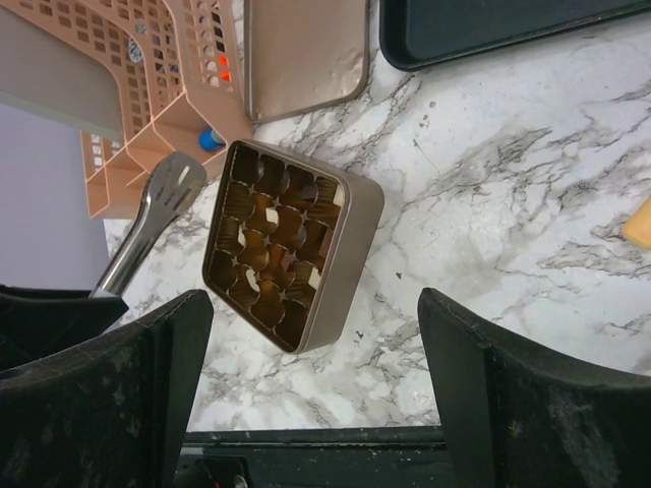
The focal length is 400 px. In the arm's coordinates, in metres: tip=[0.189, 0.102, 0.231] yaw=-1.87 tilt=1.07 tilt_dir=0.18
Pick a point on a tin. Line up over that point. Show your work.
Tin: at (351, 244)
Spot straight below the gripper: (505, 272)
Offset right in the image ≈ -0.126 m
Offset up in the image ≈ 0.026 m
Image right, in the arm's axes = (cos(yaw), sin(yaw)) = (cos(-1.87), sin(-1.87)) = (-0.295, -0.956)
Image up, in the arm's axes = (-sin(yaw), cos(yaw)) = (0.956, -0.295)
Move = offset right * image right + offset up * image up = -0.126 * (-0.295, -0.956) + 0.026 * (0.956, -0.295) = (0.062, 0.113) m
Target = tip + move = (0.189, 0.102) + (0.062, 0.113) = (0.251, 0.215) m
Length of the move = sqrt(0.062^2 + 0.113^2) = 0.129 m
Lined up to begin with (within 0.02 m)? 0.129 >= 0.02, so no
